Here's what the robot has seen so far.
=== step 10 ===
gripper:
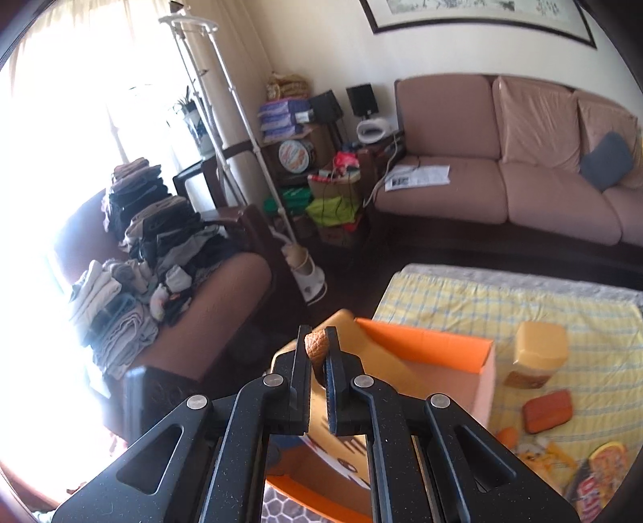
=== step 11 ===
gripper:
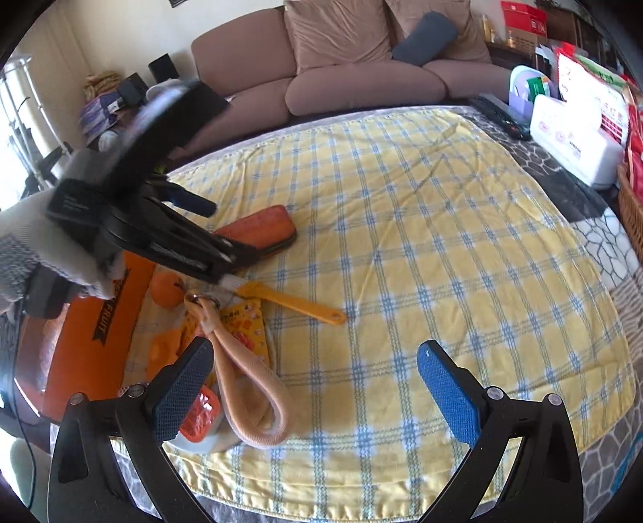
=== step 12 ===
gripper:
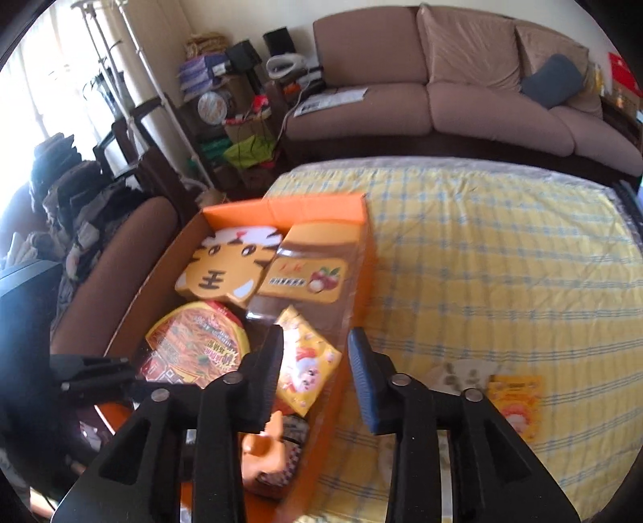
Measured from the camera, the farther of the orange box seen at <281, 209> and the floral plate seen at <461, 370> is the orange box.
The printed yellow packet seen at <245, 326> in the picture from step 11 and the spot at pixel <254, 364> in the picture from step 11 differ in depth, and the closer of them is the spot at pixel <254, 364> in the picture from step 11.
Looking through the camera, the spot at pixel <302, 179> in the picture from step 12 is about 46 centimeters away.
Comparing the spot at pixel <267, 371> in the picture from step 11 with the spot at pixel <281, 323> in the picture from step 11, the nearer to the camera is the spot at pixel <267, 371> in the picture from step 11.
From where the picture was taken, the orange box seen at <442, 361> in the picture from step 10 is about 35 centimeters away.
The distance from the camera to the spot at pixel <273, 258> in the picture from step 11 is 23 centimeters.
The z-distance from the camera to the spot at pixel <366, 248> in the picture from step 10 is 134 centimeters.
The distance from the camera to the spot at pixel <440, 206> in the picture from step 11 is 22 centimeters.
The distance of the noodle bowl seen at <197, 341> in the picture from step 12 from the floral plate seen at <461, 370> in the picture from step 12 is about 25 centimeters.
